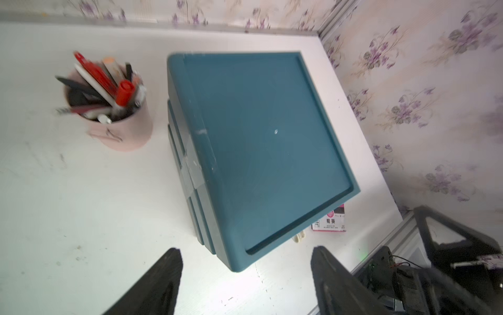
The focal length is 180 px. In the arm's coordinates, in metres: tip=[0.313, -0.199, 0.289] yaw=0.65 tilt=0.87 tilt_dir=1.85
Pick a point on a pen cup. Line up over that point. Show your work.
Pen cup: at (122, 131)
Where the gripper would land: (214, 239)
Error right in the picture ≈ -0.120 m
Error up in the picture ≈ 0.134 m
Picture right, in the arm's axes = (cos(yaw), sin(yaw)) = (cos(0.65), sin(0.65)) = (0.796, 0.605)
Picture up, in the arm's axes = (-sin(yaw), cos(yaw)) = (-0.605, 0.796)
Move = error right × picture right + error up × picture up = -0.120 × (0.796, 0.605) + 0.134 × (-0.605, 0.796) = (-0.177, 0.034) m
Target = tip + move = (0.313, -0.199) + (-0.177, 0.034) = (0.136, -0.165) m
Distance to move = √((-0.177)² + 0.034²) = 0.180 m
Already lined up (within 0.02 m)? 0.180 ≥ 0.02, so no
